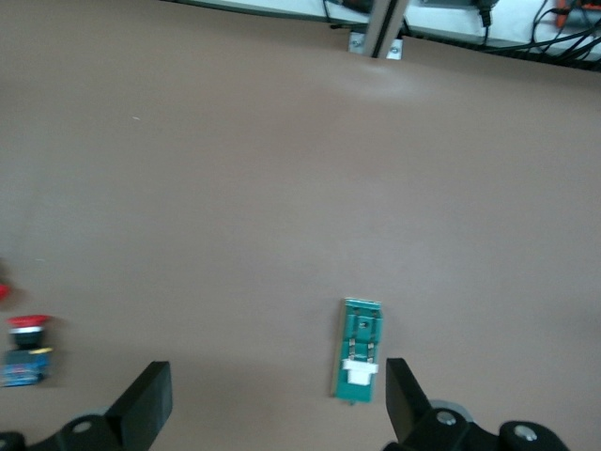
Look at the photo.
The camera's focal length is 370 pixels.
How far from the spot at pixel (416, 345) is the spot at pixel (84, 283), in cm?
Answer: 43.6 centimetres
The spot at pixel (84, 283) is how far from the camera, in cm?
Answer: 46.6 centimetres
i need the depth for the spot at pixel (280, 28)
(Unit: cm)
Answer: 54.2 centimetres
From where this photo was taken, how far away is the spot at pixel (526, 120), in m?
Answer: 0.534 metres
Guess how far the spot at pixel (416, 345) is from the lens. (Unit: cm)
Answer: 47.1 centimetres
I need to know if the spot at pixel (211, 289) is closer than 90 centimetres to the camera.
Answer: Yes
